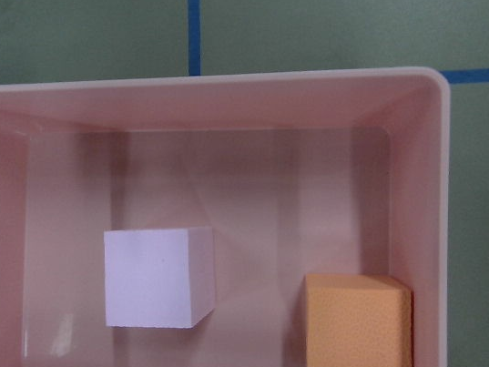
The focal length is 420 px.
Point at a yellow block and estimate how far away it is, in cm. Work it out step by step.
Location: (358, 313)
Edges: (307, 333), (411, 333)
Size in the image = 411 - 307 = 104 px
Actual size: about 6.2 cm
Distance = focal length * actual size / size in the image = 420 * 6.2 / 104 = 25.0 cm
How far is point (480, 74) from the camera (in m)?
0.31
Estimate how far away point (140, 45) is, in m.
0.36
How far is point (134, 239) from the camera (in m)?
0.28
